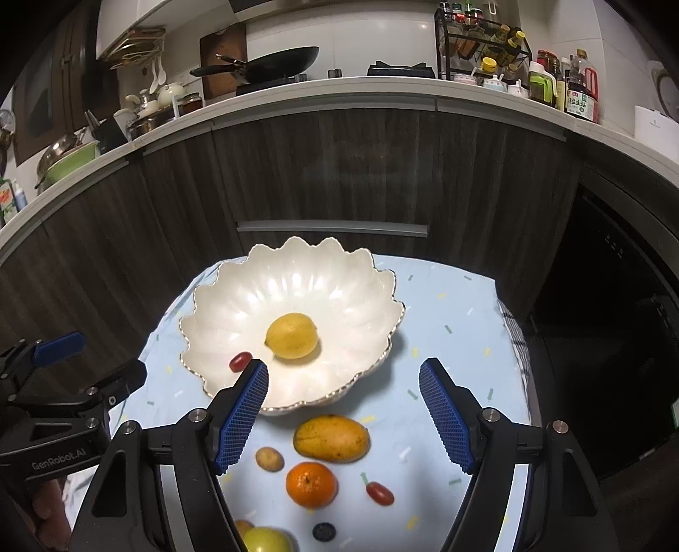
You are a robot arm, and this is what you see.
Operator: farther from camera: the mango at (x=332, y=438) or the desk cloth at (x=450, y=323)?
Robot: desk cloth
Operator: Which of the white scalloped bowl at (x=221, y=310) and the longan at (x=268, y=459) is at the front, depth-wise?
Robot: longan
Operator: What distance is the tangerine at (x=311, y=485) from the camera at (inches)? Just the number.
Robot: 7.1
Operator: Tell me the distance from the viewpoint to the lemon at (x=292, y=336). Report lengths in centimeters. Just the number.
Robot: 28.6
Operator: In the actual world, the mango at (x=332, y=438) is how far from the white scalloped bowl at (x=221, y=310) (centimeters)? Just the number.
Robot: 24.7
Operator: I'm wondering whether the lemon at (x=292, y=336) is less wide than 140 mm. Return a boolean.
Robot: True
